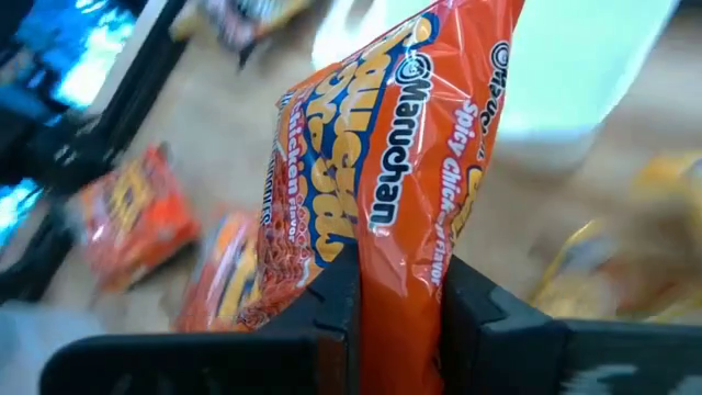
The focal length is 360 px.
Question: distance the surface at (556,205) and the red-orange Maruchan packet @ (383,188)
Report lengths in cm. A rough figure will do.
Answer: Around 20 centimeters.

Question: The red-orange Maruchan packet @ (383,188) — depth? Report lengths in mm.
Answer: Around 85 millimeters.

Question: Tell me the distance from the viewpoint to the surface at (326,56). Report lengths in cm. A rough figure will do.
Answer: Around 37 centimeters.

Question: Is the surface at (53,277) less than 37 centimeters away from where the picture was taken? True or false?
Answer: False.

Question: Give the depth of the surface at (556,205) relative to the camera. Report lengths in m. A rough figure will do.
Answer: Around 0.23 meters.

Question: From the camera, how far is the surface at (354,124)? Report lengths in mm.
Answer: Around 99 millimeters.

